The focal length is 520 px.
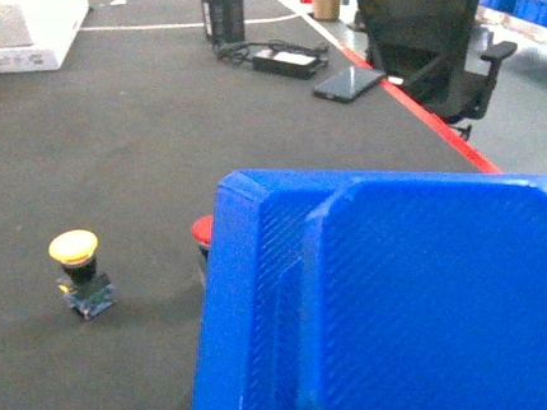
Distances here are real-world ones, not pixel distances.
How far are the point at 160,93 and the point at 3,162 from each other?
12.76 inches

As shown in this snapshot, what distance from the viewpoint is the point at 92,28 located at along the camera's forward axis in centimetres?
139.6

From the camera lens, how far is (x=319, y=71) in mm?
1099

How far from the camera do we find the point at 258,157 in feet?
2.596

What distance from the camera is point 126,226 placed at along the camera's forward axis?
639 mm

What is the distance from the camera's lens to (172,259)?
0.578 metres

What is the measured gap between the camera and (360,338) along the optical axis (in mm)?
59

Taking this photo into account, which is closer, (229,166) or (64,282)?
(64,282)

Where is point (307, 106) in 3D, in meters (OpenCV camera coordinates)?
(0.064, -0.179, 0.956)

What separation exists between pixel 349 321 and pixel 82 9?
1599 mm

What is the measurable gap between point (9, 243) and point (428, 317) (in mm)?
643

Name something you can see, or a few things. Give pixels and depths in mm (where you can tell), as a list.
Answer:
- flat black slab [349,80]: 1031 mm
- white box [29,29]: 1096 mm
- red button [201,231]
- yellow button [78,260]: 470 mm

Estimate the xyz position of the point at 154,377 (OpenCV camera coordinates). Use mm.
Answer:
(-101, 148, 442)

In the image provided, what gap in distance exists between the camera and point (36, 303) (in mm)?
526

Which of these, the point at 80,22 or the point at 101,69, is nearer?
the point at 101,69

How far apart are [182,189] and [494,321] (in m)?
0.672

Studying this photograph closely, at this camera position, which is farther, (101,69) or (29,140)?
(101,69)

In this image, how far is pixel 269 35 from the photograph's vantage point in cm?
134.5
